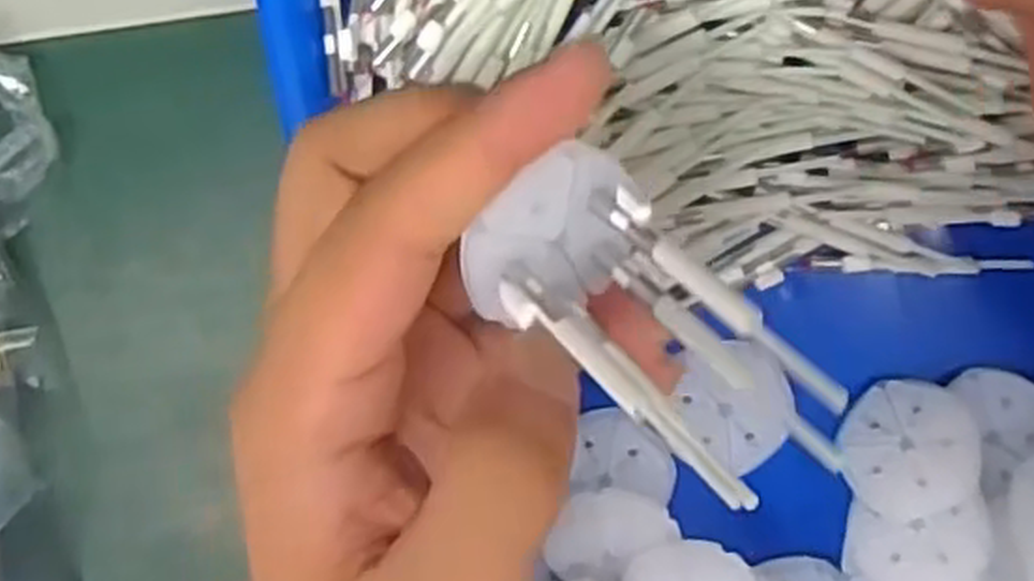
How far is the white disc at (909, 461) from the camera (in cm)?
29.2
